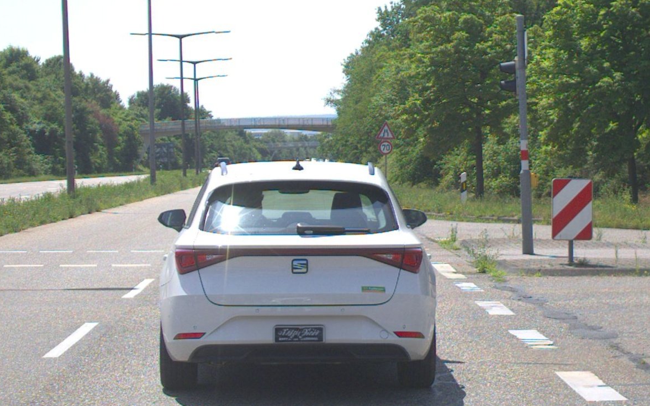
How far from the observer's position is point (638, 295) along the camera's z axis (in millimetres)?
19859

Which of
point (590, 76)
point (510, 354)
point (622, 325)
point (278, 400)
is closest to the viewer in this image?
point (278, 400)

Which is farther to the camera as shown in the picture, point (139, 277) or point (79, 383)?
point (139, 277)

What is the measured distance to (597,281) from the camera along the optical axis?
21597 millimetres

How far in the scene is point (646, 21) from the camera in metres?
48.9

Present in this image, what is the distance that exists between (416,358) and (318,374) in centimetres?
58

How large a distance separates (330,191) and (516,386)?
2048 millimetres

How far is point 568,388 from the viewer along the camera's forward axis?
1211 cm

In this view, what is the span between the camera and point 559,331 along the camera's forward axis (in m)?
15.9

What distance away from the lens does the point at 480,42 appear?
56.2 m

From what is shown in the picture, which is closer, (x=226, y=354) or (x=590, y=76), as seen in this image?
(x=226, y=354)

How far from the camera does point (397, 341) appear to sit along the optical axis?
10761 millimetres

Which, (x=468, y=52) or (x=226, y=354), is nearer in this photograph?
(x=226, y=354)

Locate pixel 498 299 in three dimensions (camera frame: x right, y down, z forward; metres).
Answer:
(1.78, 0.98, 19.36)

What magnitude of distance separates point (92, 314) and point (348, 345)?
731 cm

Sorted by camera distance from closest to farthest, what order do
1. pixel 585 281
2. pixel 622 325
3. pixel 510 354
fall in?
pixel 510 354, pixel 622 325, pixel 585 281

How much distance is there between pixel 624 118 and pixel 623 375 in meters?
39.3

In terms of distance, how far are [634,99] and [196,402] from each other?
37548 millimetres

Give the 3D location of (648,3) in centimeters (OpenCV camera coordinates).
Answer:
(821, -505, 4795)

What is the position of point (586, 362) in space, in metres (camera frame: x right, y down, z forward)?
(1.87, 1.14, 13.52)

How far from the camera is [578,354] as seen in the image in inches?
552

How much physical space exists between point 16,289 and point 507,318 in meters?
6.57

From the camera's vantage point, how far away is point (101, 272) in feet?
78.6
